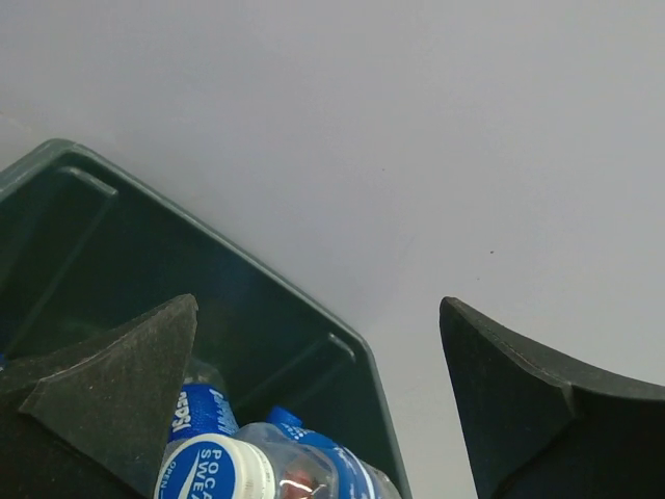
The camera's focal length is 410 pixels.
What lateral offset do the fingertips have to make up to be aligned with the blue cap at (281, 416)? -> left 1.7 inches
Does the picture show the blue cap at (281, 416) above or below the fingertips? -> below
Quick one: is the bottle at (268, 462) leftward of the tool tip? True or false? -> true
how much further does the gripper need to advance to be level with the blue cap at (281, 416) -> 1.6 inches
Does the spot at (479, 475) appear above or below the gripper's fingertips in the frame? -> below
